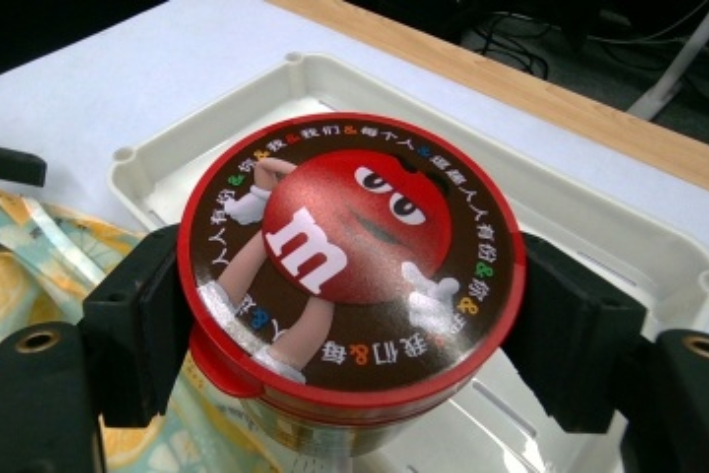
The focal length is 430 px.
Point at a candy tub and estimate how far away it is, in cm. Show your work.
Location: (349, 267)
Edges: (219, 158), (464, 383)
Apparent span = sqrt((464 - 219)**2 + (383 - 158)**2) = 333 px
Physical span ~ 6.5 cm
Depth = focal length * physical span / apparent span = 430 * 6.5 / 333 = 8.4 cm
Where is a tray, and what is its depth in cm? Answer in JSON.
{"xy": [576, 227], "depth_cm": 27.1}
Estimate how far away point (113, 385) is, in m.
0.071
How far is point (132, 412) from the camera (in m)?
0.072
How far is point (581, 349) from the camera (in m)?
0.072
